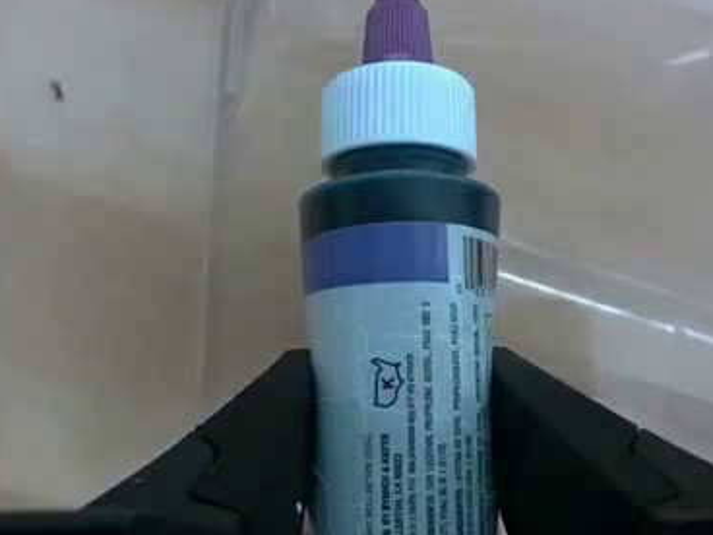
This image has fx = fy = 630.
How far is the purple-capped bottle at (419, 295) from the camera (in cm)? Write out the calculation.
Real size ≈ 2.9 cm
Opposite edges: (305, 295), (493, 295)
Size in pixels = 493 - 305 = 188 px
Depth = focal length * real size / size in pixels = 630 * 2.9 / 188 = 9.7 cm
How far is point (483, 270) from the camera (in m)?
0.096
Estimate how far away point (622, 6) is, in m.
0.151
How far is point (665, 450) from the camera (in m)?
0.070
